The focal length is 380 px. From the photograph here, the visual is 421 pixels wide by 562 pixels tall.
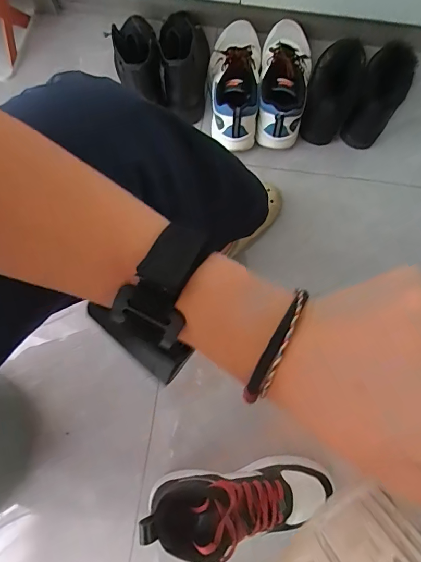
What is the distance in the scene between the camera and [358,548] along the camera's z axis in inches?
6.31

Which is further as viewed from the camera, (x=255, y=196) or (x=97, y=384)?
(x=97, y=384)

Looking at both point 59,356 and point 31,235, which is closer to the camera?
point 31,235

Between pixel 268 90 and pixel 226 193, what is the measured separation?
17.16 inches

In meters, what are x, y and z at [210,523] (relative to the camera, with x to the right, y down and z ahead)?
(0.000, 0.357, 0.555)

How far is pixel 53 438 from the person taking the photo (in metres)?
0.670

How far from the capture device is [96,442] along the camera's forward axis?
2.217ft

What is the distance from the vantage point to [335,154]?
81.7cm

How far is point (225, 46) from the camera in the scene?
2.595 feet

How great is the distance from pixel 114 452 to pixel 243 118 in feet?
2.181

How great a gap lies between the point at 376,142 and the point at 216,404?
0.641m

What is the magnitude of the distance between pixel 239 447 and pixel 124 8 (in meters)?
0.941

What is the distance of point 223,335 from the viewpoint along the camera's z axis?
7.02 inches

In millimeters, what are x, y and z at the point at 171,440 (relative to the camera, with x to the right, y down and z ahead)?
(-70, 286, 676)

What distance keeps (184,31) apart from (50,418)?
2.452ft

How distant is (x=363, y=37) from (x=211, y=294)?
2.933 feet

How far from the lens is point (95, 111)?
27.2 centimetres

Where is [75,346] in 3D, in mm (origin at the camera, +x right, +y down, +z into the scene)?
(-254, 124, 710)

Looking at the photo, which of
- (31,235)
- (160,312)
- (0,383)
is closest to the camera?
(160,312)

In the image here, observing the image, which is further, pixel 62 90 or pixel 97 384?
pixel 97 384

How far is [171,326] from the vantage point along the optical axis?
7.23 inches

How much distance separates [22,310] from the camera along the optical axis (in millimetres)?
315

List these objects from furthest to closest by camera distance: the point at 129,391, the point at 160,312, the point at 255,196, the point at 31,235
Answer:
1. the point at 129,391
2. the point at 255,196
3. the point at 31,235
4. the point at 160,312
